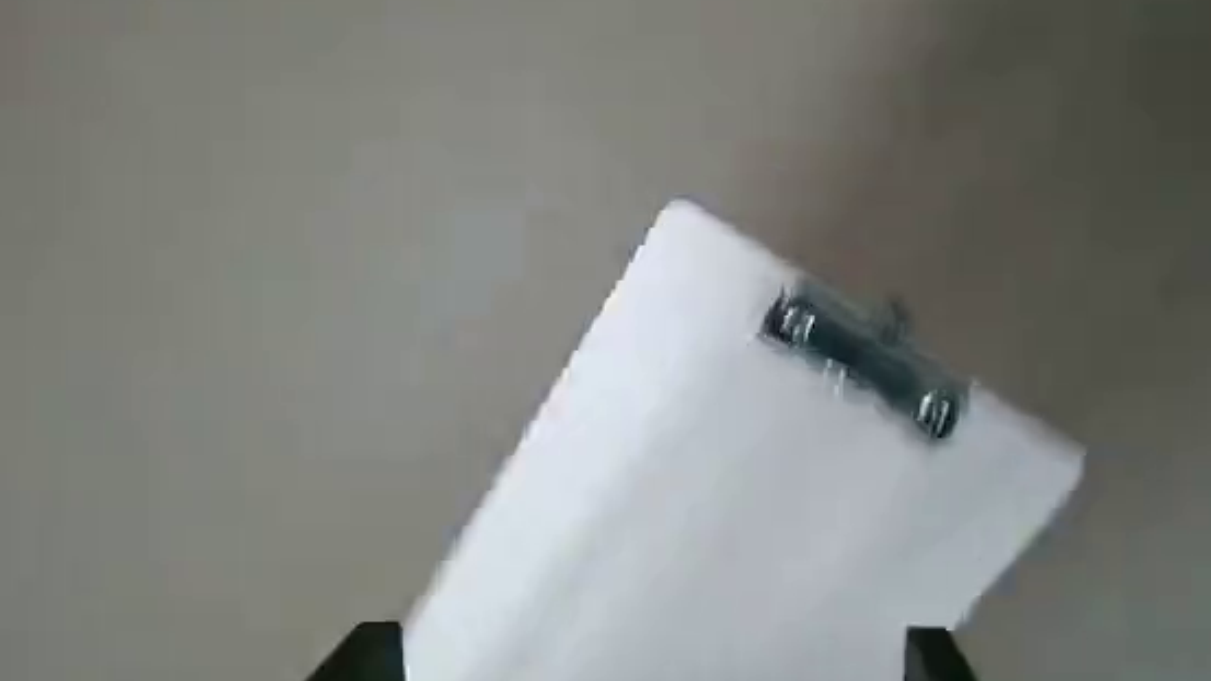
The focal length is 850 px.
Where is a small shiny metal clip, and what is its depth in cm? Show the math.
Location: (811, 322)
Edges: (782, 292), (965, 404)
Apparent size = √((965 - 782)² + (404 - 292)²) = 215 px
True size ≈ 9.7 cm
Distance = focal length × true size / apparent size = 850 × 9.7 / 215 = 38.3 cm
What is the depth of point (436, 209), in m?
0.367
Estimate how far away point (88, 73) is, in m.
0.358
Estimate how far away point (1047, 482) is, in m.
0.387
